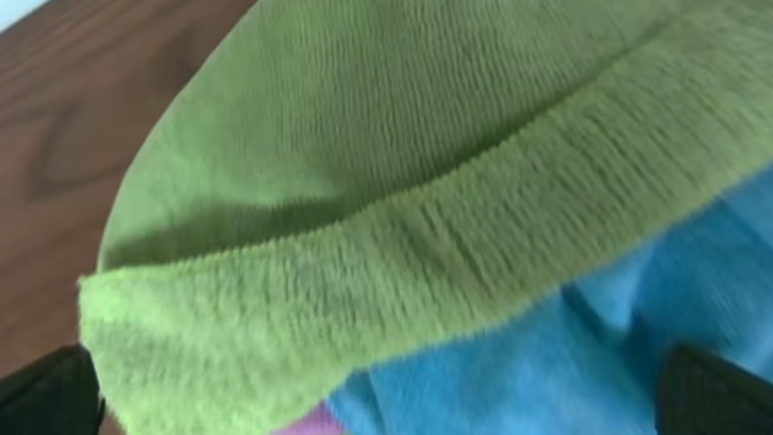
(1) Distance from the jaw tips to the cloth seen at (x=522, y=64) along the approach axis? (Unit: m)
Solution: About 0.086 meters.
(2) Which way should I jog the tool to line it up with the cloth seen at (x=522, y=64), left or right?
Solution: Right, as far as I can tell.
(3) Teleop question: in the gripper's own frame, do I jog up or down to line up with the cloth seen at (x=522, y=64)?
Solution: It's up.
